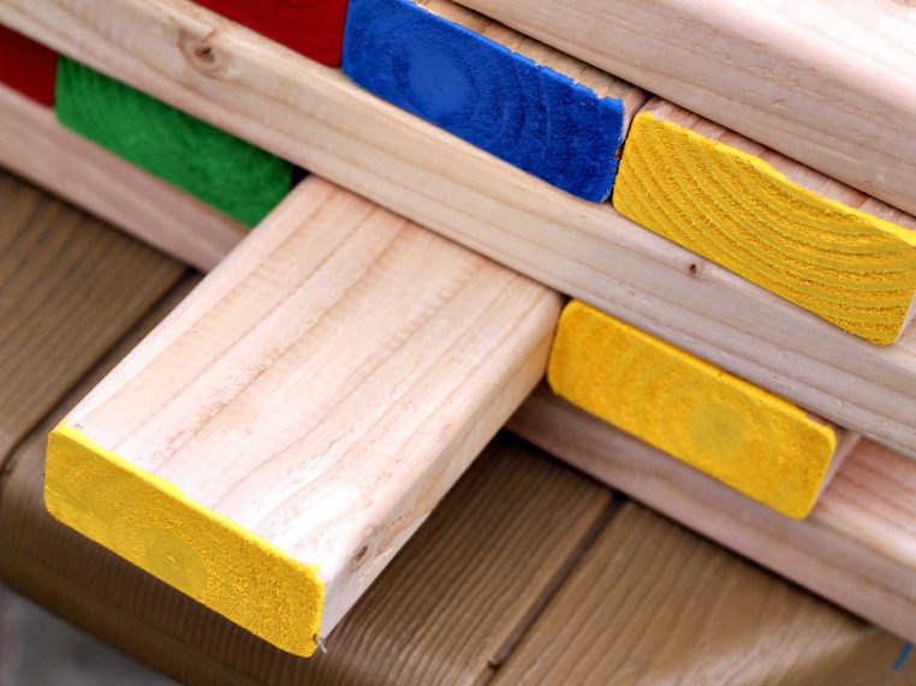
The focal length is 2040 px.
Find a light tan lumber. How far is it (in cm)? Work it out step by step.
Pixel: (302, 412)
Opposite edges: (118, 553), (497, 264)
Size in pixels = √((497 − 118)² + (553 − 264)²) = 477 px
Real size ≈ 13.0 cm
Depth = focal length × real size / size in pixels = 2040 × 13.0 / 477 = 55.6 cm
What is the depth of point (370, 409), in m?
0.562
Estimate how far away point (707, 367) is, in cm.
59.0
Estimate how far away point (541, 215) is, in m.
0.586
